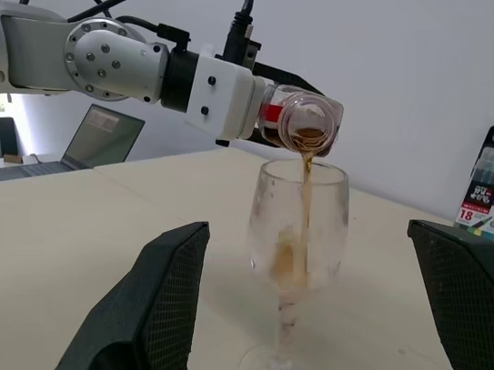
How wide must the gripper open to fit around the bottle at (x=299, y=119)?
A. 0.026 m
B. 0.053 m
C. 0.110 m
B
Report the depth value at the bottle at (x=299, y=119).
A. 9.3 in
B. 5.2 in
A
